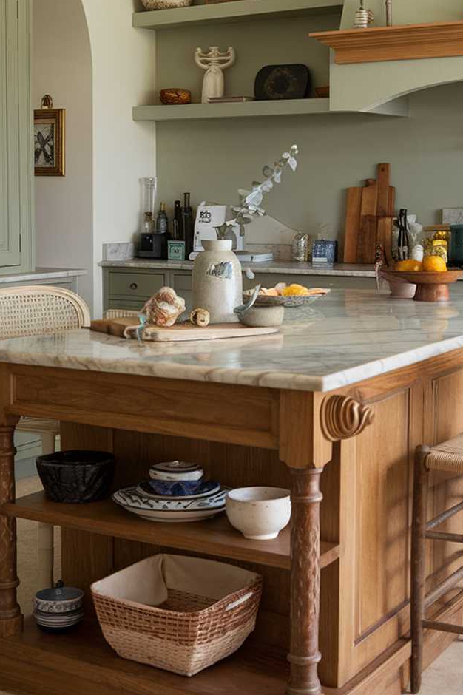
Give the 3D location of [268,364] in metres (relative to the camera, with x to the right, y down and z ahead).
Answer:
(0.08, 0.04, 2.28)

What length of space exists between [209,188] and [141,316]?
3198 mm

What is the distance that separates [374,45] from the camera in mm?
4813

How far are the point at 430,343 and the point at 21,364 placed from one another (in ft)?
3.30

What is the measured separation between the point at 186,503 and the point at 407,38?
2.94 metres

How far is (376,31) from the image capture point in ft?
15.5

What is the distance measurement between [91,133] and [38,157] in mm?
379

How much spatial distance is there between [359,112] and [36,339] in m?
2.83

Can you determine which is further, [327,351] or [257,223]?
[257,223]

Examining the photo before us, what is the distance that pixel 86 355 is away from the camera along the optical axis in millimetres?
2457

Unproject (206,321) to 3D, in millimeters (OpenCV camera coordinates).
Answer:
(-65, -69, 2779)

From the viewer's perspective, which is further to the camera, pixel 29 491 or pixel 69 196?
pixel 69 196

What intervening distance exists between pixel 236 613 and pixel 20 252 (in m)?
2.62

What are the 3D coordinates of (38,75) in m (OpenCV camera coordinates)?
(-1.05, -1.48, 5.63)

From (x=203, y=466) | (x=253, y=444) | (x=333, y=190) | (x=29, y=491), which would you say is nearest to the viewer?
(x=253, y=444)

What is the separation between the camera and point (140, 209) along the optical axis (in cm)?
600

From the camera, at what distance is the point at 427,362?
8.92 feet

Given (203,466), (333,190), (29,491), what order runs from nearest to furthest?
(203,466) < (29,491) < (333,190)

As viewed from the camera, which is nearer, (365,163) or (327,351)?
(327,351)

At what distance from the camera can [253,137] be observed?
5804mm

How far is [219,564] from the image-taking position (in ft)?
9.13

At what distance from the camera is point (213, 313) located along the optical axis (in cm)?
295

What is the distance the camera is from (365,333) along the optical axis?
2762 mm
